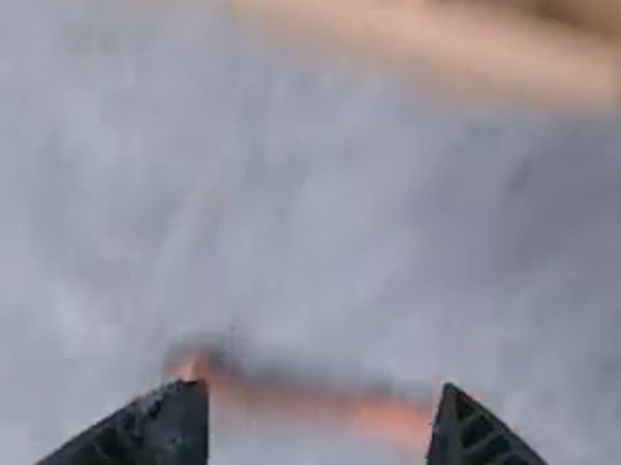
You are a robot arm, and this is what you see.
If I'm looking through this camera, how far away is pixel (363, 409)? approx. 23.1 centimeters
Checking: how far is pixel (357, 440) from my camera right now? approx. 23.4 centimeters
Check: pixel (401, 174) nearer than 60 centimeters to camera? Reply YES or NO. YES
how far away is pixel (133, 30) from the camera in this shot approx. 22.3 centimeters
is the camera less than 40 centimeters away from pixel (28, 45)
Reply YES or NO. YES
Report the depth value at pixel (158, 84). approx. 22.5 centimeters
